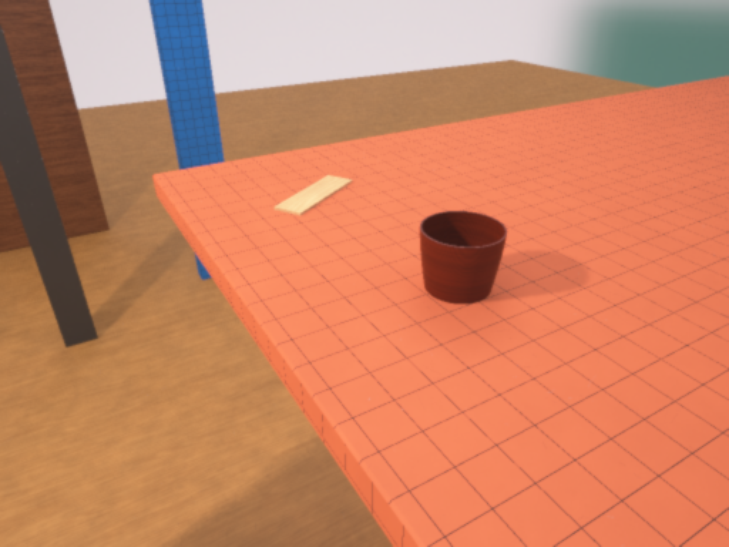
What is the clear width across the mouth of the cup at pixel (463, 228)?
6.2 centimetres
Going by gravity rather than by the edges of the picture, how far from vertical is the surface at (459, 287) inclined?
8°
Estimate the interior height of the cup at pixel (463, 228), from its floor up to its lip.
4.9 centimetres
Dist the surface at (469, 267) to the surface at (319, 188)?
27.1 centimetres
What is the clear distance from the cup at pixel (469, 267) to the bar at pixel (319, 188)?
16.8 centimetres
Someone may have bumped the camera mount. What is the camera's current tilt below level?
30°
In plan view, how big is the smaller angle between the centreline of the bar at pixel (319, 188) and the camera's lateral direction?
62°
